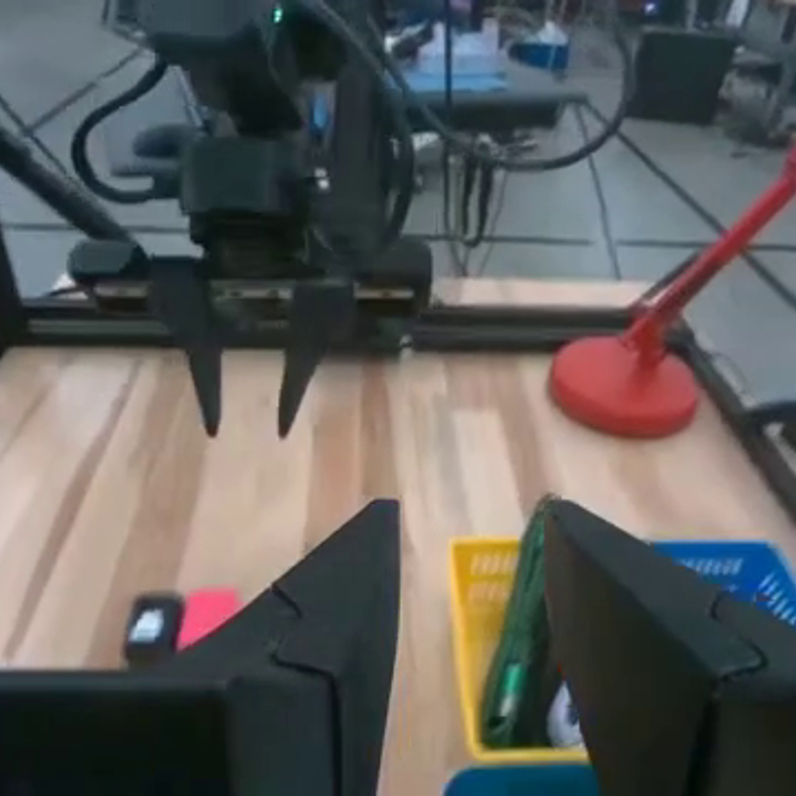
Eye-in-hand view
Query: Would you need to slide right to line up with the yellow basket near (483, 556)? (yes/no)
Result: yes
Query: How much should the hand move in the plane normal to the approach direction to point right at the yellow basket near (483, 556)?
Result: It's 4.1 cm right and 21.1 cm down in the gripper's frame.
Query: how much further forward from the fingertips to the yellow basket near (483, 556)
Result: 32.3 cm or so.
